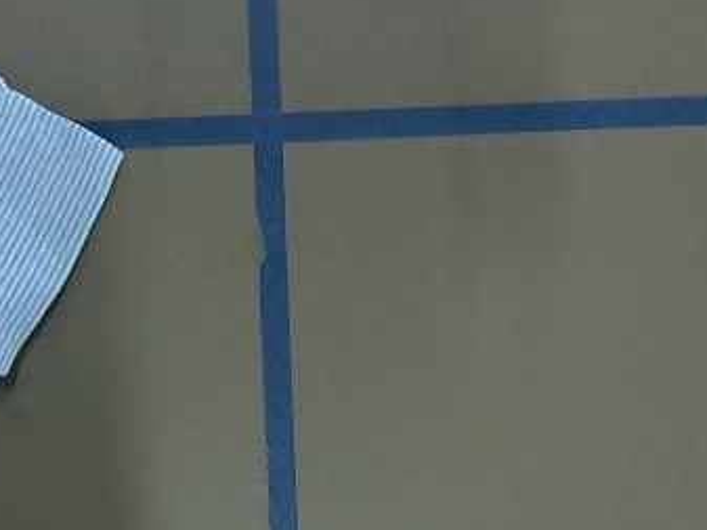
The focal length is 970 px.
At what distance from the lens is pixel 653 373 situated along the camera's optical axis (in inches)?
13.22

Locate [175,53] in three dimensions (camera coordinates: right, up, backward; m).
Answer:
(-0.059, 0.070, -0.325)

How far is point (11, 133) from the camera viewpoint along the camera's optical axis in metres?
0.317

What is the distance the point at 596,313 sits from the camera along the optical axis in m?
0.335

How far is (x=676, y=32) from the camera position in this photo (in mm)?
338

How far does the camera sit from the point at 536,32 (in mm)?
334

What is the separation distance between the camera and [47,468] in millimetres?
319

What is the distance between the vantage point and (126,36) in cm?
32.3

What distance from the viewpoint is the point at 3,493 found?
12.52 inches

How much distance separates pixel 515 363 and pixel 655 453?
0.190 ft

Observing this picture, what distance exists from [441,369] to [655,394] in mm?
74

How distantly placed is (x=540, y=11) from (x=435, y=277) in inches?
3.78

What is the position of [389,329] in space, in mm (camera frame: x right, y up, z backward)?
(12, -22, -329)

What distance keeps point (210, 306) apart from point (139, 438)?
0.051 metres

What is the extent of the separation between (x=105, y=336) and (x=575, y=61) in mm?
183

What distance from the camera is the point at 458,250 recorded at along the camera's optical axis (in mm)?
331

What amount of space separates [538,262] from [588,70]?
67 mm

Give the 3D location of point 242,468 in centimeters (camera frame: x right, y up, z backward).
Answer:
(-3.8, -6.9, -32.4)
